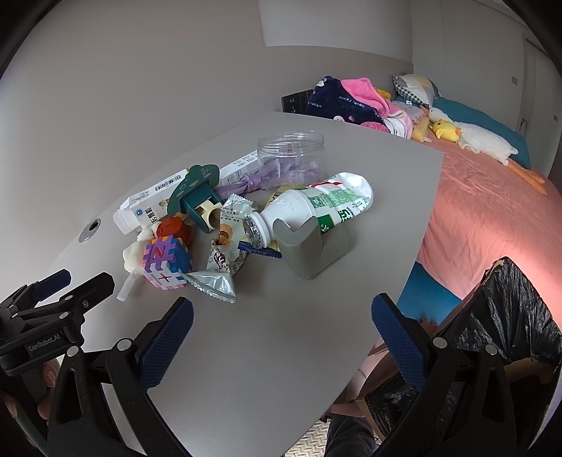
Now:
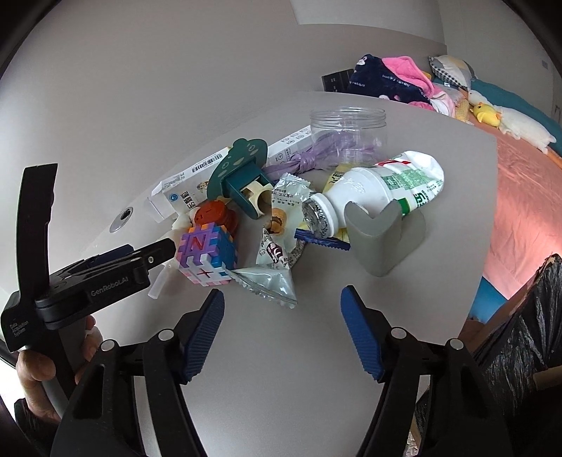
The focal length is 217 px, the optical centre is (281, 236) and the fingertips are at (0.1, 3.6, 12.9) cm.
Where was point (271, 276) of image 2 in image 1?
[216, 278]
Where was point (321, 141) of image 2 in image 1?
[267, 164]
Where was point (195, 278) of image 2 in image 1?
[156, 283]
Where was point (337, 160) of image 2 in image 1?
[279, 181]
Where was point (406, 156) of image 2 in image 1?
[339, 177]
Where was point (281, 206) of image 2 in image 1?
[228, 222]
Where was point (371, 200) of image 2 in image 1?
[297, 217]
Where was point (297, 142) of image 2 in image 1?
[247, 165]
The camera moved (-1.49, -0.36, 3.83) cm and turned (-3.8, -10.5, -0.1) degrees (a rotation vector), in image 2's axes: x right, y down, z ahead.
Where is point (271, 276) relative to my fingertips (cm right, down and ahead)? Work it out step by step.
Match in image 1: (216, 278)
Lens distortion: too large to triangulate
Estimated depth ≈ 13.4 cm
Right of the camera = (x - centre x) · depth / focal length = (271 - 281) · 13.4 / 217 = -0.6 cm
Down from the camera = (y - centre y) · depth / focal length = (276 - 236) · 13.4 / 217 = 2.5 cm
Offset = (right, down, depth) - fingertips = (-0.6, 2.5, 13.4) - (0.1, 3.6, 12.9) = (-0.7, -1.1, 0.5) cm
Would closing now pinch that exact spot? maybe
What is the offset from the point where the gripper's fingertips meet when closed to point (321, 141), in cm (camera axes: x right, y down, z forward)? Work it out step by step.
Match in image 1: (267, 164)
Lens distortion: too large to triangulate
Estimated depth ≈ 21.6 cm
Right of the camera ≈ 4.3 cm
Down from the camera ≈ -10.4 cm
Offset = (right, down, depth) - fingertips = (4.3, -10.4, 21.6) - (0.1, 3.6, 12.9) = (4.2, -14.0, 8.7) cm
Would closing now pinch that exact spot? no
